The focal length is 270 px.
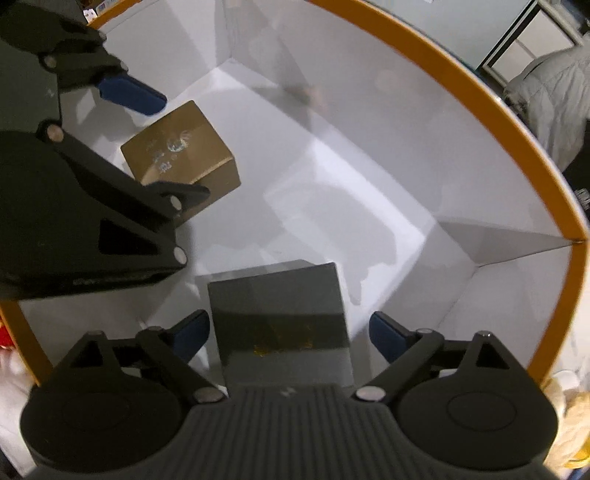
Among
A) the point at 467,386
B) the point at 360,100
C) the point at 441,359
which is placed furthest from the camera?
the point at 360,100

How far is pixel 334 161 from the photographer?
8.02 inches

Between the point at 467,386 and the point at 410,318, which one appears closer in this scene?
the point at 467,386

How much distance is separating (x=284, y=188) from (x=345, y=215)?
0.049 meters

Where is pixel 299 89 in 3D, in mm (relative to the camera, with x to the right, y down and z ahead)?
(4, -137, 201)

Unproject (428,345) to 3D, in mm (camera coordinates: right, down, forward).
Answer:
(44, 30, 79)

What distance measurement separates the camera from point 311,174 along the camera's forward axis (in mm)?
201

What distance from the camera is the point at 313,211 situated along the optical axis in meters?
0.194

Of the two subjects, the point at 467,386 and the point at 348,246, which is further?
the point at 348,246

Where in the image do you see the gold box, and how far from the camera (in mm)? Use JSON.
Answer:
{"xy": [180, 147], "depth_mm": 155}

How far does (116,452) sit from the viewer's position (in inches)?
1.33

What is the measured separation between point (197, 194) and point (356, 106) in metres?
0.125

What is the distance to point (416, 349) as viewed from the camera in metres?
0.077

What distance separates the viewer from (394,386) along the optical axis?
2.42 inches

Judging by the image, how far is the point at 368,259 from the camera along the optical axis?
0.616 ft

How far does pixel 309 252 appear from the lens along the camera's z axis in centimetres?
18.7

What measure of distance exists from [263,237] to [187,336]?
0.327 feet

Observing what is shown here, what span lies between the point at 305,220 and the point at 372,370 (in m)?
0.115
